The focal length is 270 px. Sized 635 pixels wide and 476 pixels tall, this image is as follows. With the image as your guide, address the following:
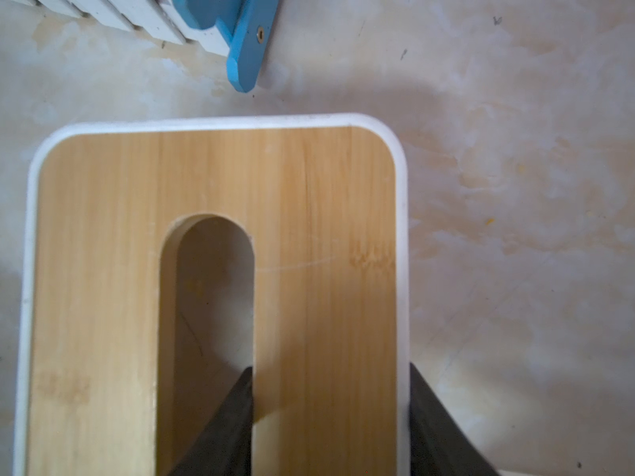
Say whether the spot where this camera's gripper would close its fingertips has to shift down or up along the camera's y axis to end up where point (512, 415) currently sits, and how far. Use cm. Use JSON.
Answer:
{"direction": "down", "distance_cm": 2.9}

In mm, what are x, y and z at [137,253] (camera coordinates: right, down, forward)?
(-57, 5, 87)

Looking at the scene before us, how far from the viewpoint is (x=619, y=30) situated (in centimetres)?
12.4

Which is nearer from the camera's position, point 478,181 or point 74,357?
point 74,357

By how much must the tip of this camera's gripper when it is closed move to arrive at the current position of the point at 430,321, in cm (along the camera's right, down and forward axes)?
(5.2, -1.1, 3.4)

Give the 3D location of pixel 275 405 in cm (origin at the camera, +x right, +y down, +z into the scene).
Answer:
(-1.2, 4.4, 7.6)

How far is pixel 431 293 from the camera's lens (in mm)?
130

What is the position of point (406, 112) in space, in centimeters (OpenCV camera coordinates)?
(4.5, -6.0, 13.3)

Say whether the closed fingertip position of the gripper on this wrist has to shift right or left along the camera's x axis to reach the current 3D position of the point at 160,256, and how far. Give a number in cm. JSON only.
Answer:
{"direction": "left", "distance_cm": 5.3}

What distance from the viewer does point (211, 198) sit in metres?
0.083

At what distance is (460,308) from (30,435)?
167 millimetres

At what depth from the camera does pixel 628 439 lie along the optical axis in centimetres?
11.9

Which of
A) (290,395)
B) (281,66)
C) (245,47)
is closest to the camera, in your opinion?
(290,395)

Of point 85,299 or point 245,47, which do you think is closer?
point 85,299

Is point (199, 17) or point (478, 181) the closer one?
point (199, 17)

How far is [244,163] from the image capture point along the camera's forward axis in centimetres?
8.3

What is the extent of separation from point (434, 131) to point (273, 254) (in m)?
0.104

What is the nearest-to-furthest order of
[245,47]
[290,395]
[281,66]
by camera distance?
[290,395] → [245,47] → [281,66]

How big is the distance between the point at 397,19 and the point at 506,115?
0.071 m

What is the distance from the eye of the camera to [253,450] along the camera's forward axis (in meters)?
0.066

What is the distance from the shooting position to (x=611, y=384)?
12.0 centimetres

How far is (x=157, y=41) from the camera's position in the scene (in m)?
0.148

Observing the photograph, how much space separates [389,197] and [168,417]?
0.094m

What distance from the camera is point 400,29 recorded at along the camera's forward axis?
0.135 metres

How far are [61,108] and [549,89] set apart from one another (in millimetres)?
260

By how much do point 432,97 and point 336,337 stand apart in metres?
0.120

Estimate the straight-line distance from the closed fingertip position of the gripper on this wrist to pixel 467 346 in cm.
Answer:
7.6
